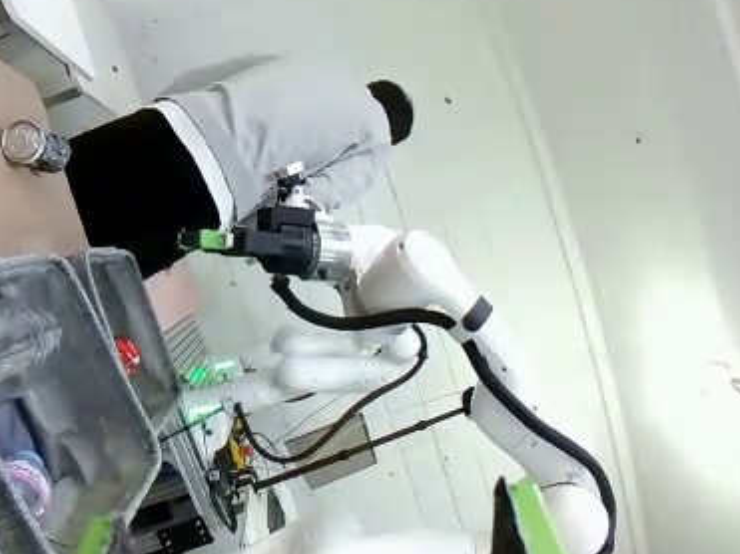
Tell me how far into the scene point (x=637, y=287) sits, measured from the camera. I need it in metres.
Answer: approx. 3.70 meters
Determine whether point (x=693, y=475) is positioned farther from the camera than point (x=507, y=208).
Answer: no
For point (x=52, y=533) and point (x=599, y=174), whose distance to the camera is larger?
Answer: point (x=599, y=174)
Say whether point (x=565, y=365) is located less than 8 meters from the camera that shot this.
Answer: yes
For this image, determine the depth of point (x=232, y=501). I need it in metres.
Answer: approx. 2.29 meters
